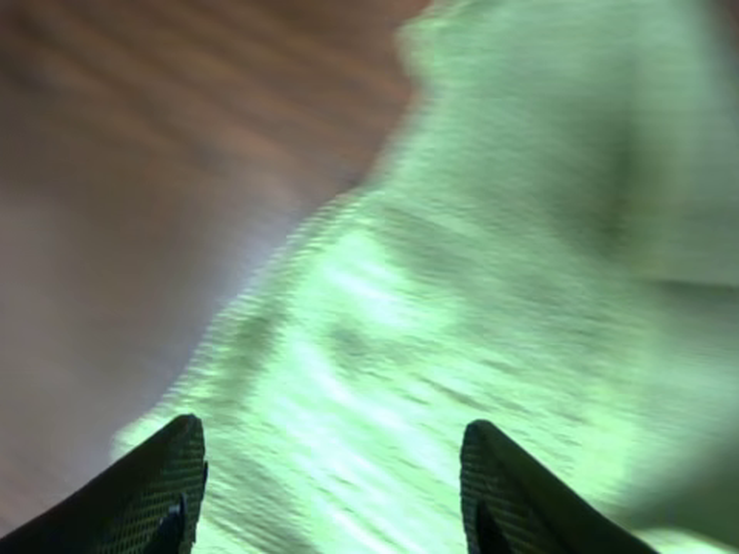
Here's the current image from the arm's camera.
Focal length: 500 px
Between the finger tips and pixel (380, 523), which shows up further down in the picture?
pixel (380, 523)

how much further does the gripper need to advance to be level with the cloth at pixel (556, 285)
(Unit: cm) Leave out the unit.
6.3

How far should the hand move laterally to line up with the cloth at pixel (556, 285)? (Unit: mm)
right by 67

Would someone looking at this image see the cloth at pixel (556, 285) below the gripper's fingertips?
no

